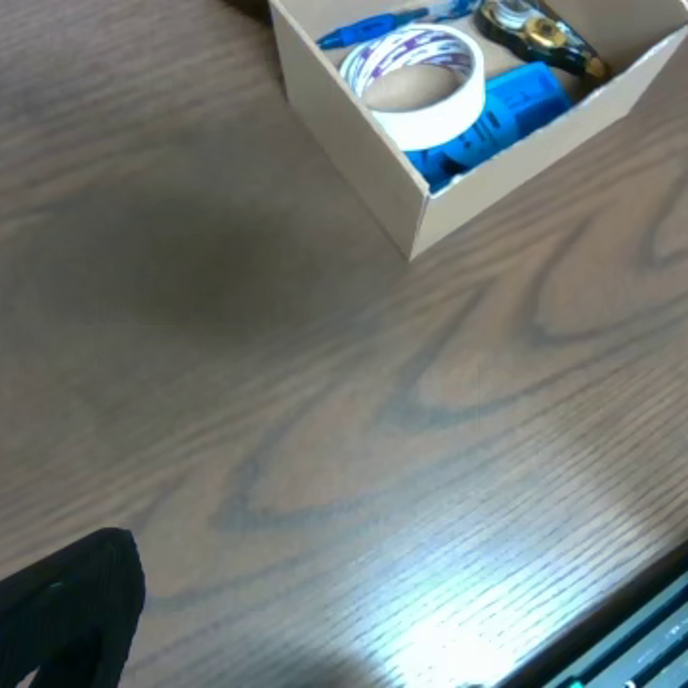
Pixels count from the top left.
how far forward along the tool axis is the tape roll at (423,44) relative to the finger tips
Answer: The tape roll at (423,44): 37.6 cm.
